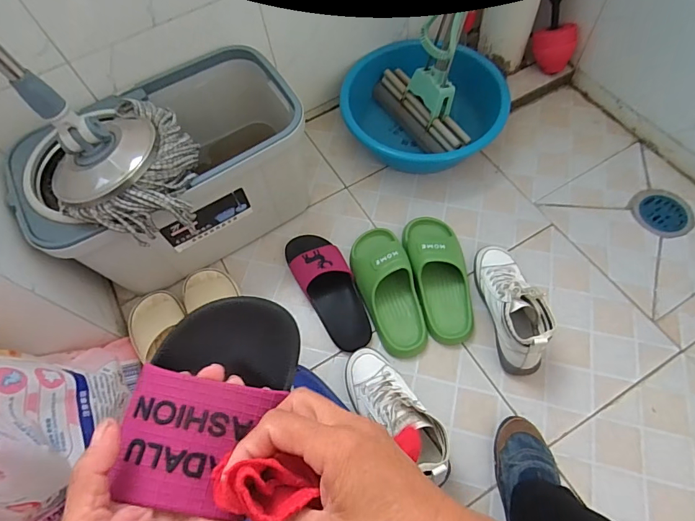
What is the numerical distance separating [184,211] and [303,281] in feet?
0.810

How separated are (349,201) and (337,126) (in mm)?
233

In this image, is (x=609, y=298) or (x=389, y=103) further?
(x=389, y=103)

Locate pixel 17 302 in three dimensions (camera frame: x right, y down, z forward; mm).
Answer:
(-446, 57, 568)

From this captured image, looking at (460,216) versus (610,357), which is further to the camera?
(460,216)

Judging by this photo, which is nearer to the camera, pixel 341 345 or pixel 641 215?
pixel 341 345

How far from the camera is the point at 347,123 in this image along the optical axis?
90.9 centimetres

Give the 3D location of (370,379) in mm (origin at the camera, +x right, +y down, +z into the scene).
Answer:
(36, 191, 673)

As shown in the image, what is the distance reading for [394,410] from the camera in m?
0.627

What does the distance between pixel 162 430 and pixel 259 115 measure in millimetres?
749

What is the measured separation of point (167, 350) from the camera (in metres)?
0.281

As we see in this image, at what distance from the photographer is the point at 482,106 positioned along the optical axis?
937mm

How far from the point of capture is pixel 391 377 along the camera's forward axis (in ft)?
2.195

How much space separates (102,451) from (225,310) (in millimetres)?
107

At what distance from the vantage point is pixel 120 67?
0.708m

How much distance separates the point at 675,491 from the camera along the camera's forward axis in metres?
0.617

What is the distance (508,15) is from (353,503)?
1061 mm

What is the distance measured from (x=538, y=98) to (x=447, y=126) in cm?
30.4

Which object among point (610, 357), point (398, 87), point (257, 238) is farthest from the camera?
point (398, 87)

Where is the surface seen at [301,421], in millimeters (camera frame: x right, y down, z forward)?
(-25, 85, 223)

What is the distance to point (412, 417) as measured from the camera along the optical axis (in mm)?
615

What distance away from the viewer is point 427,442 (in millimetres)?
626

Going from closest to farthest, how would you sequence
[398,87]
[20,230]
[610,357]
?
[20,230], [610,357], [398,87]
